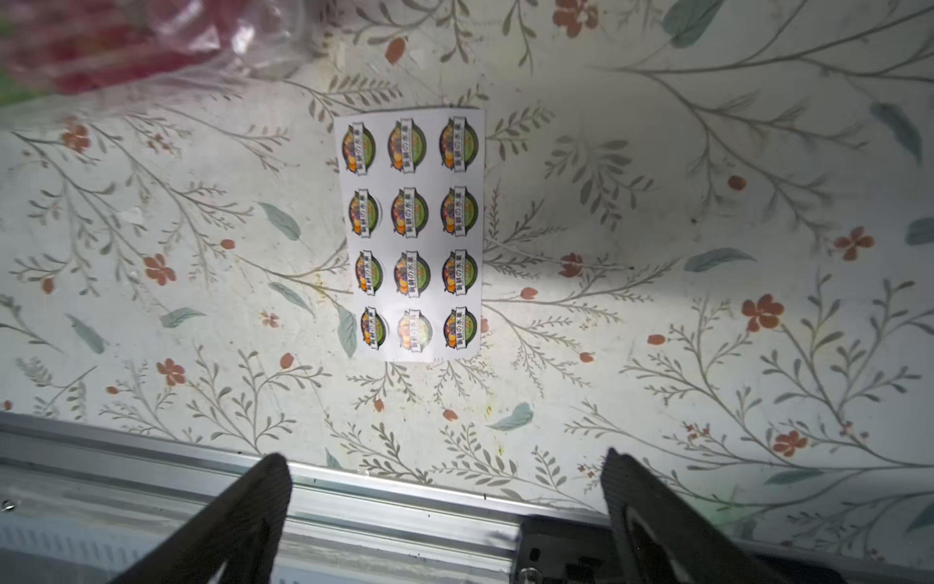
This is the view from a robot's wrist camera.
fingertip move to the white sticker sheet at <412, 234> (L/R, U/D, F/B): 2.2cm left; 3.4cm up; 10.2cm forward
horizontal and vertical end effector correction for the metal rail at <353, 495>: 6.8cm left; 13.0cm down
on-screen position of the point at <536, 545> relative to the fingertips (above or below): below
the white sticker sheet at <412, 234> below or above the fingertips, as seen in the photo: above
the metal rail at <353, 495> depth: 22.2cm
